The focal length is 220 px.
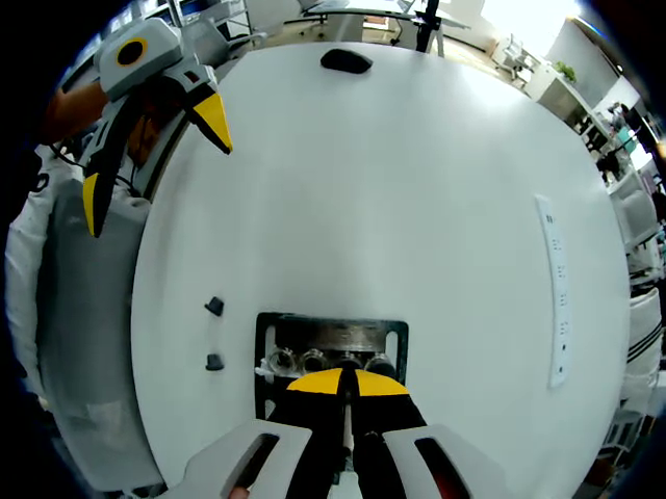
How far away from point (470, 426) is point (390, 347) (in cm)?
14.9

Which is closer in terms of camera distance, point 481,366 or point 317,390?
point 317,390

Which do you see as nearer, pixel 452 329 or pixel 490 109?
pixel 452 329

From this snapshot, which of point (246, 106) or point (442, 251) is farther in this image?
point (246, 106)

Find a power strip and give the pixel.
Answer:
(559, 301)

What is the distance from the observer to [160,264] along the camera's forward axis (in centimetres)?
20.0

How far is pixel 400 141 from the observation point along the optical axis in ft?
0.801

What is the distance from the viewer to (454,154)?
0.802 feet

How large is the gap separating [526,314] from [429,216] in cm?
17.7

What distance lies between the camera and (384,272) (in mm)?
206

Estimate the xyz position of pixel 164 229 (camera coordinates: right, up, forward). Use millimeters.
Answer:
(-225, 47, 211)

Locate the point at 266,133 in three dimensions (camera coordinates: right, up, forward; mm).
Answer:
(-101, 177, 244)

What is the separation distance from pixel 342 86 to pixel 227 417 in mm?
478

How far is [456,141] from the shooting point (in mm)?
251

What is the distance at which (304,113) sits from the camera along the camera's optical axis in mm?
253

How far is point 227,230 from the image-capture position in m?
0.211

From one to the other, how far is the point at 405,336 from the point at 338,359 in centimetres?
7.5

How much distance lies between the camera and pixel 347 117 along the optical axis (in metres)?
0.252
